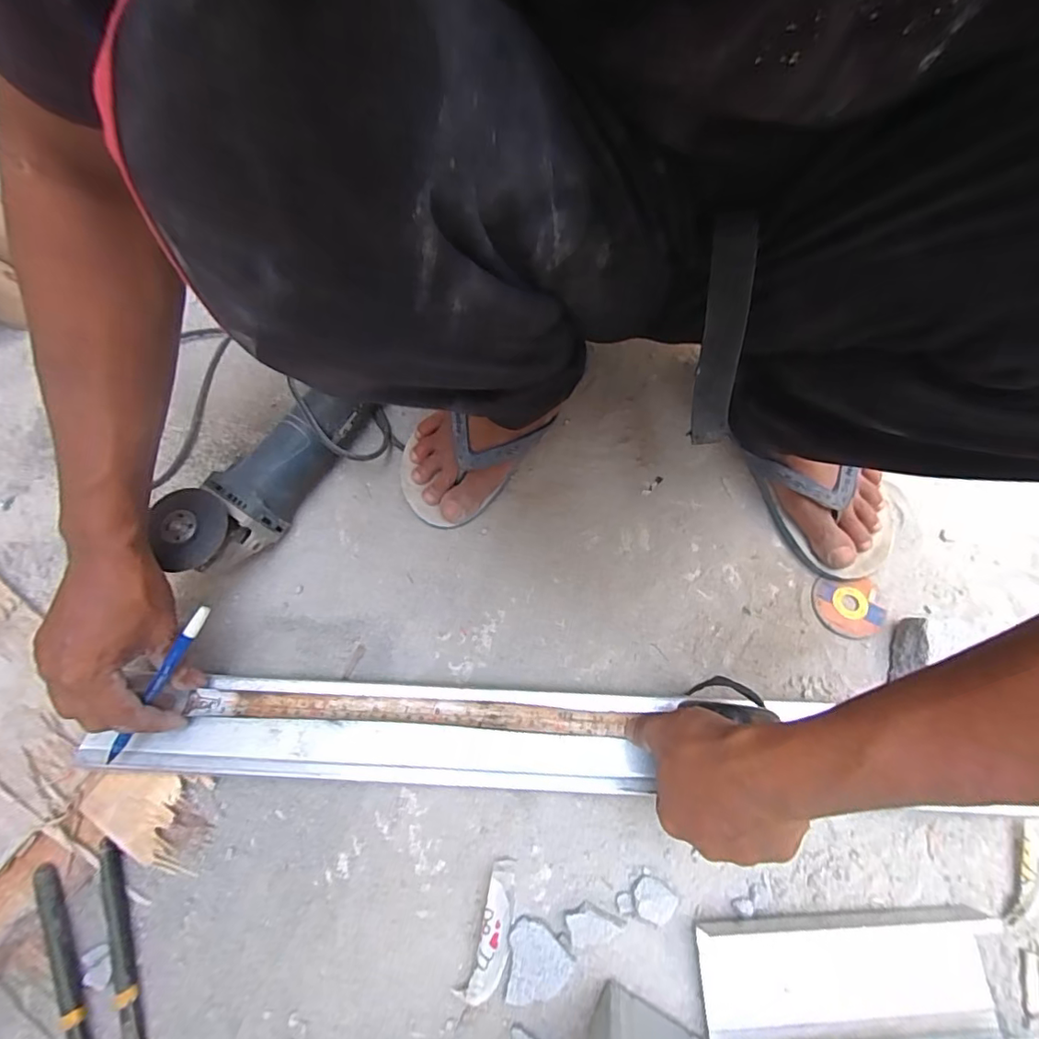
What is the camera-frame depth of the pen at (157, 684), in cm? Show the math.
Edges: (205, 606), (109, 763)
Actual span across the line of sight ≈ 14.1 cm
Span in the image = √((205 − 109)² + (763 − 606)²) = 184 px
Focal length ≈ 530 px
Depth = focal length × actual span / span in the image = 530 × 14.1 / 184 = 40.6 cm
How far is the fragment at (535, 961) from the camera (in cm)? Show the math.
Edges: (526, 915), (526, 1006)
Actual span across the line of sight ≈ 6.8 cm
Span in the image = 1006 − 915 = 91 px
Depth = focal length × actual span / span in the image = 530 × 6.8 / 91 = 39.6 cm
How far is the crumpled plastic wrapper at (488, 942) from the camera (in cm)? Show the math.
Edges: (514, 861), (470, 1006)
Actual span across the line of sight ≈ 11.5 cm
Span in the image = √((514 − 470)² + (1006 − 861)²) = 152 px
Depth = focal length × actual span / span in the image = 530 × 11.5 / 152 = 40.1 cm
